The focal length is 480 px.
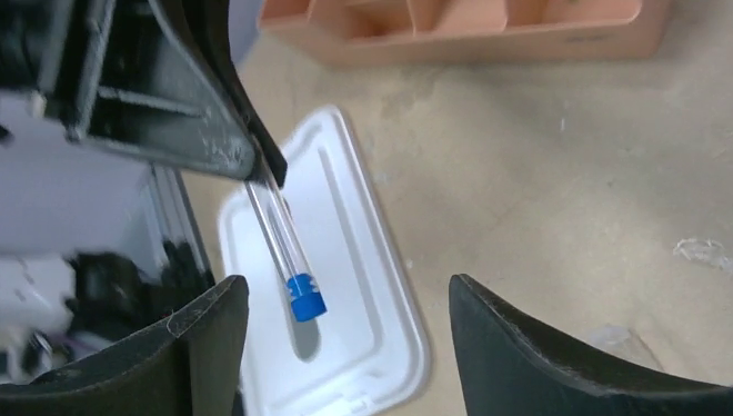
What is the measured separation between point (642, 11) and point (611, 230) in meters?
0.122

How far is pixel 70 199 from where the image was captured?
0.743 meters

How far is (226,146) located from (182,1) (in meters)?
0.081

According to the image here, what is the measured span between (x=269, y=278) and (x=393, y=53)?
24.5cm

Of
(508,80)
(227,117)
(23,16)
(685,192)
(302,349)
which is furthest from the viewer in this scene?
(302,349)

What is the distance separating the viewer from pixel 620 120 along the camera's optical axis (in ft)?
0.990

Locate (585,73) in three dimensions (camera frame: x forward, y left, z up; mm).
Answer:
(324, -144, 88)

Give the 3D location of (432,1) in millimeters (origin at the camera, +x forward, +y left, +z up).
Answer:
(386, -51, 161)

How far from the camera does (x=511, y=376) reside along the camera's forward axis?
0.296ft

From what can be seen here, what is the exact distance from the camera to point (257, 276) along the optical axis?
49.8cm

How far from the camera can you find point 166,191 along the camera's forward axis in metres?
0.713

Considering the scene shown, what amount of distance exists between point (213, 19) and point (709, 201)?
27.3 centimetres

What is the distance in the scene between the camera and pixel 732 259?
0.246 metres

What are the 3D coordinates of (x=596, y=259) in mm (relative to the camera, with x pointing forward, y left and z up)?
(291, -138, -31)

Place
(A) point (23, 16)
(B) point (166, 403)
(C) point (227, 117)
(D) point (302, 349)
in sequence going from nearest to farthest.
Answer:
(B) point (166, 403) → (C) point (227, 117) → (A) point (23, 16) → (D) point (302, 349)

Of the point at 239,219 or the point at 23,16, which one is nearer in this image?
the point at 23,16

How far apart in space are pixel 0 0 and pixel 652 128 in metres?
0.356

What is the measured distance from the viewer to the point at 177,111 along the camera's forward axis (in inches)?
8.17

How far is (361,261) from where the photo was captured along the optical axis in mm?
409

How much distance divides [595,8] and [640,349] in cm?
21.9

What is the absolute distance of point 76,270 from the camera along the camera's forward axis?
0.477 m

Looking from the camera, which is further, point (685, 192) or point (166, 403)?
point (685, 192)

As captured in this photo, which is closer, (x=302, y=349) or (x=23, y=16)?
(x=23, y=16)
